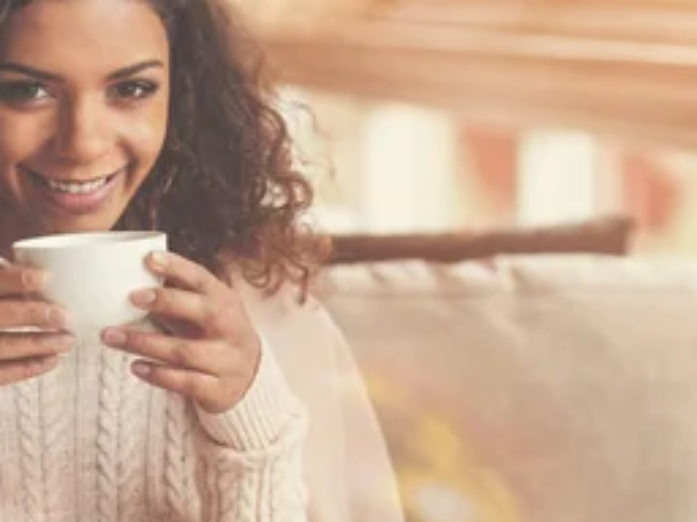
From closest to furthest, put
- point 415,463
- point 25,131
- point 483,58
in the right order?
1. point 25,131
2. point 415,463
3. point 483,58

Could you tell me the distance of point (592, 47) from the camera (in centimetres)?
376

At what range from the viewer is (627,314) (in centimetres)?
252

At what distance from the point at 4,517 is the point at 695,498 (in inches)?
30.5

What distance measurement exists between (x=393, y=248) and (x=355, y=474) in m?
0.47

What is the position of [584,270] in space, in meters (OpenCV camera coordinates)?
(0.23, 0.01, 2.54)

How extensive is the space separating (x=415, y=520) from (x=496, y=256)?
0.30 m

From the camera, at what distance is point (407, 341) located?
2.49 metres

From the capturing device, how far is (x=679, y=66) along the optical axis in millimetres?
3423

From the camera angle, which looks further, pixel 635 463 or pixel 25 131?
pixel 635 463

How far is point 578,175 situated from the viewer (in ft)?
13.5

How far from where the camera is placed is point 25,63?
2.04 metres

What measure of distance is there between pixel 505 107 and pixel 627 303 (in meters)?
1.50

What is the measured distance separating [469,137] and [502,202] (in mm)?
151

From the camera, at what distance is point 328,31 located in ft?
15.5

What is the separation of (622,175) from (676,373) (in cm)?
144

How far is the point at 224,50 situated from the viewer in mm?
2212

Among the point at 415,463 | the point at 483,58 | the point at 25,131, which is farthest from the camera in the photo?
the point at 483,58

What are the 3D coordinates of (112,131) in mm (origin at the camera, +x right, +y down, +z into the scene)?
(-185, -102, 2021)

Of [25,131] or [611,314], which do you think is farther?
[611,314]

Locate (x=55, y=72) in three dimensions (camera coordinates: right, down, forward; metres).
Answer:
(-0.23, -0.15, 2.04)

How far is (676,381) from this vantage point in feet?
8.27

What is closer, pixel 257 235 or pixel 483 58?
pixel 257 235
